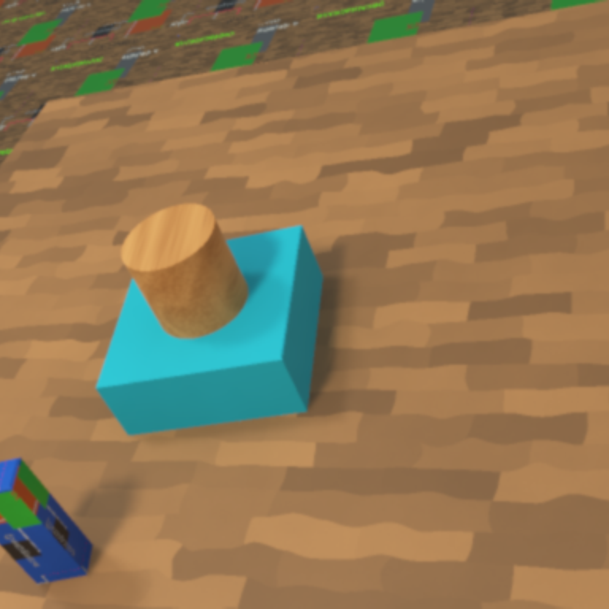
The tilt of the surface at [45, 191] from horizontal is 0°.
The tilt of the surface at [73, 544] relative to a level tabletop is 90°.
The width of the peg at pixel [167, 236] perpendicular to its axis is 0.039m.
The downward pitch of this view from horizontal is 40°.
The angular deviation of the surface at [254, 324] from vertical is 90°.
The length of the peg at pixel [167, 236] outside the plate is 0.037m.
